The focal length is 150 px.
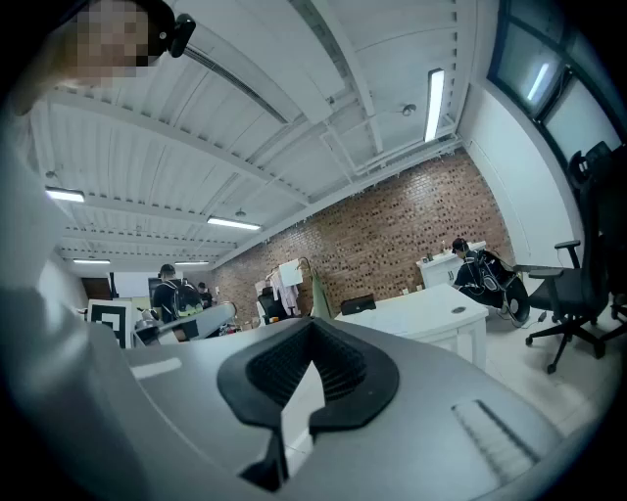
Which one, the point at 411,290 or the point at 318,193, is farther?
the point at 318,193

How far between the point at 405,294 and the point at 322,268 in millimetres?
1644

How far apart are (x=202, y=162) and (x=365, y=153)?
260.5cm

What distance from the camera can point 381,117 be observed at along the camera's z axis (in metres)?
1.59

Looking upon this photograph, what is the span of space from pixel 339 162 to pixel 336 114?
2.143ft

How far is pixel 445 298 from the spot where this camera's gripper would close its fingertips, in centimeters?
86.5

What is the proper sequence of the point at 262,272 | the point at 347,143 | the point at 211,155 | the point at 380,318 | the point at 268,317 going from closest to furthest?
the point at 380,318 < the point at 211,155 < the point at 347,143 < the point at 268,317 < the point at 262,272

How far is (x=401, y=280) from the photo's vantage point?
90.25 inches

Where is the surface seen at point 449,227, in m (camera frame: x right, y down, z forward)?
(2.231, -0.320, 1.928)

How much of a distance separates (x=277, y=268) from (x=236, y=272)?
7.947 ft

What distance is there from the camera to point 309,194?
10.534ft

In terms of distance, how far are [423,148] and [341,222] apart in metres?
2.19

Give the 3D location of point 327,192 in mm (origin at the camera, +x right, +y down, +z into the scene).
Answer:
(299, -1189, 3090)

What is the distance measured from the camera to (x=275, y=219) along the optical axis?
12.327 ft

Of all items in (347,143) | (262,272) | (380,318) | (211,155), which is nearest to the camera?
(380,318)

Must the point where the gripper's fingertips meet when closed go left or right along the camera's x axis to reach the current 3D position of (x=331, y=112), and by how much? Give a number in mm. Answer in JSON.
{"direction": "right", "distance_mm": 183}

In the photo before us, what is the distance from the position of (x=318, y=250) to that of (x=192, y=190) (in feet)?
8.61

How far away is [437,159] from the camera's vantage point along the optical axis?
198.9cm

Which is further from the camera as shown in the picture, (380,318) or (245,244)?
(245,244)

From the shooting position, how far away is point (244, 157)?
1.76m

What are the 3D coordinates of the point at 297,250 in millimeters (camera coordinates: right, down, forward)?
(-386, 95, 3408)

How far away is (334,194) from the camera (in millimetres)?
2971

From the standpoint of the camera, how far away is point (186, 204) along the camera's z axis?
218.8cm

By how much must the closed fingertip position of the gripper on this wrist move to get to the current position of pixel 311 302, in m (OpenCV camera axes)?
(-0.057, 1.191, 3.048)

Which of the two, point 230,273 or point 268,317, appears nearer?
point 268,317

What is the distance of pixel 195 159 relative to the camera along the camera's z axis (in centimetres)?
147.0

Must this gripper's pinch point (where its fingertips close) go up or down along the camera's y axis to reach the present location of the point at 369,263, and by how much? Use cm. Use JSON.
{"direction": "down", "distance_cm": 25.4}
